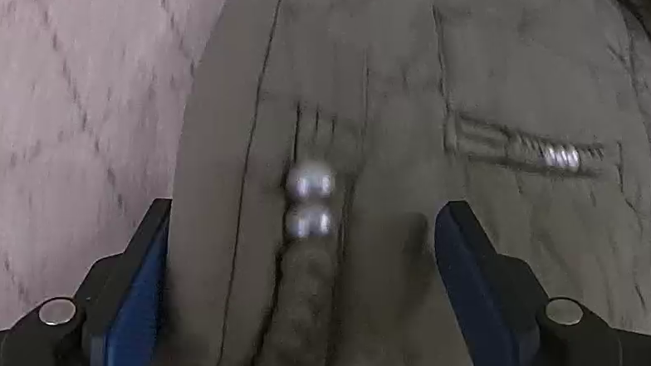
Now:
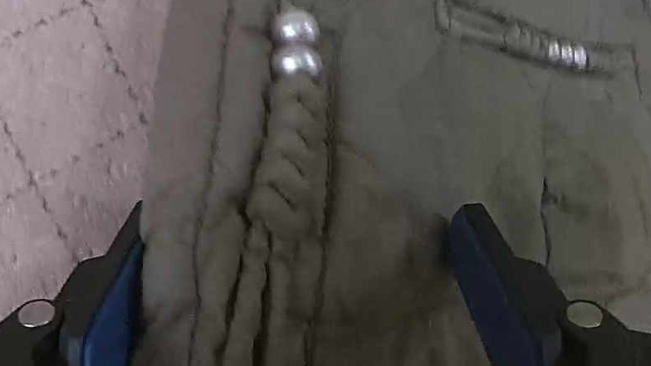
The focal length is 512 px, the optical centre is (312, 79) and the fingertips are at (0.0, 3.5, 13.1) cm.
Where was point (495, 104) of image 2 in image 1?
[491, 216]
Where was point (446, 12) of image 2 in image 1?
[455, 130]
